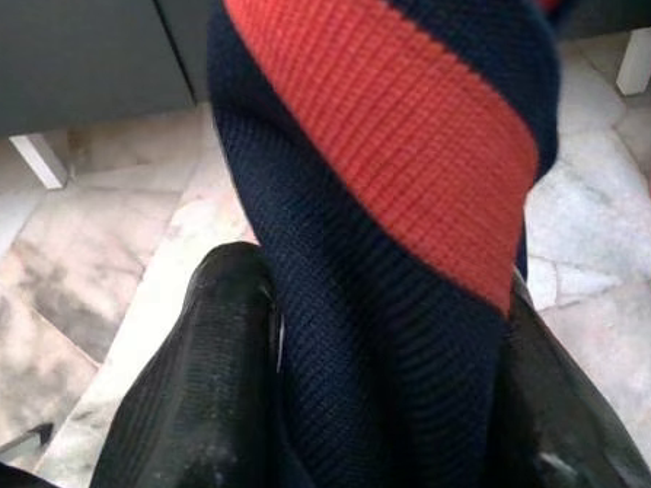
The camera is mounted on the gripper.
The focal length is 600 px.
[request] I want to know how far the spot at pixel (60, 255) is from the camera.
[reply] 106.7 cm
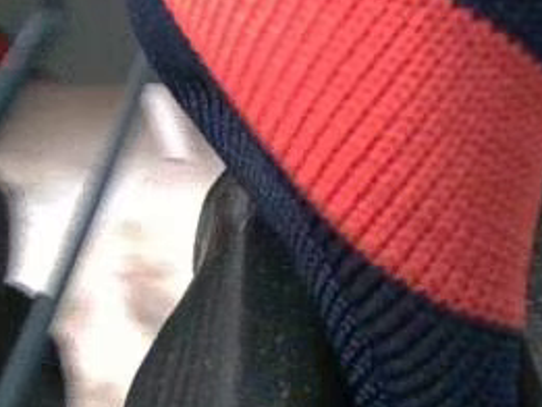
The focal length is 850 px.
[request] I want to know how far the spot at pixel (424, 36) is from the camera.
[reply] 5.4 cm
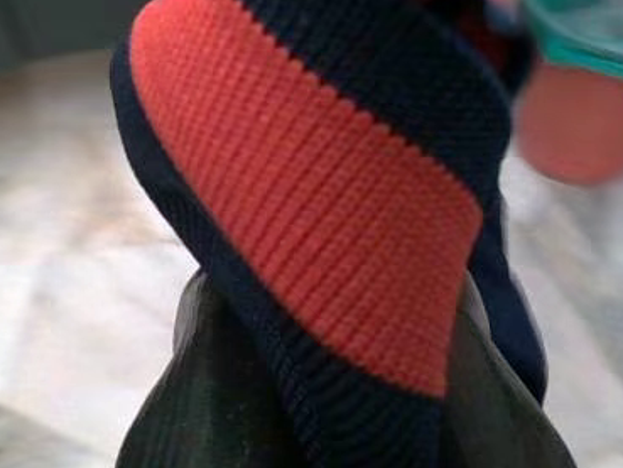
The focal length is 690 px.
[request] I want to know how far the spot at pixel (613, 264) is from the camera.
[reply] 92.6 cm
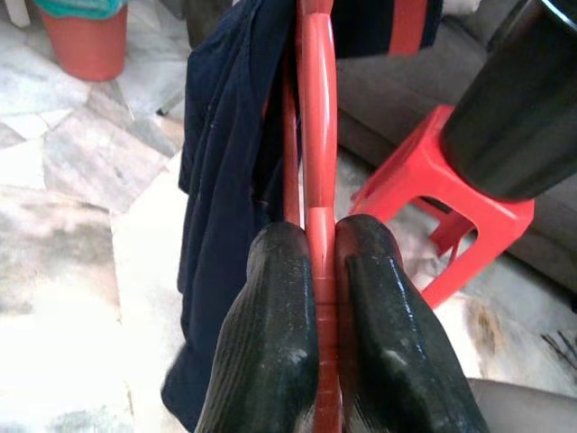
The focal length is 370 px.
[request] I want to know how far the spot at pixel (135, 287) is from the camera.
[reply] 83.4 cm
